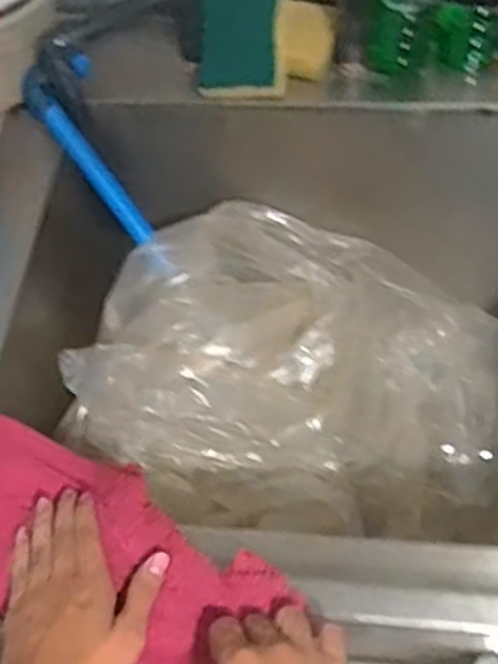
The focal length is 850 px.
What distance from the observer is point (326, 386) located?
82.4 cm

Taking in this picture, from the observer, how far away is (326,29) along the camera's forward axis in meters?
0.842

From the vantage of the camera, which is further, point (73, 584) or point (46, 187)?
point (46, 187)

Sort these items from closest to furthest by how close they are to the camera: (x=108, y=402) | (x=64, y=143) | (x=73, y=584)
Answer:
(x=73, y=584), (x=108, y=402), (x=64, y=143)

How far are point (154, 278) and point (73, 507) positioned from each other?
0.280 metres

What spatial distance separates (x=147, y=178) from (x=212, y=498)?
33.6 cm

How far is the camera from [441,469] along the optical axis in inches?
36.25

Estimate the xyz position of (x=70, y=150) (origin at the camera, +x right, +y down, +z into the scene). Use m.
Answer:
(-0.164, -0.164, 0.822)

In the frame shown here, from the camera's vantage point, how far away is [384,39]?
0.805 m

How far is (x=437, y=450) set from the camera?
3.063ft

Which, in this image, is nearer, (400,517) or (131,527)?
(131,527)

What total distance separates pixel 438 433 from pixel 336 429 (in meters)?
0.160

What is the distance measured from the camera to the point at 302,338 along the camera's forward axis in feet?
2.710

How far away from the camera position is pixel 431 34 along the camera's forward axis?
0.820 meters

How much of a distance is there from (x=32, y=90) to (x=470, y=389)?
1.835ft

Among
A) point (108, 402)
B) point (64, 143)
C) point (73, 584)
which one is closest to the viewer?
point (73, 584)

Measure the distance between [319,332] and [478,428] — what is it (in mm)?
258

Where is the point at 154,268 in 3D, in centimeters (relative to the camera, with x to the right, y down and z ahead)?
(-8.8, -5.7, 82.0)

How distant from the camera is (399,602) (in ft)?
1.913

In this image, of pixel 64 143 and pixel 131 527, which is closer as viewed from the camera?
pixel 131 527

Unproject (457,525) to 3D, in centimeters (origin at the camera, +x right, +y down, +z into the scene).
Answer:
(21.6, 20.0, 86.0)

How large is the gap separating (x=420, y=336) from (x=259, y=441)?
29.1 cm

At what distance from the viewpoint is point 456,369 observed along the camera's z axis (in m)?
1.000
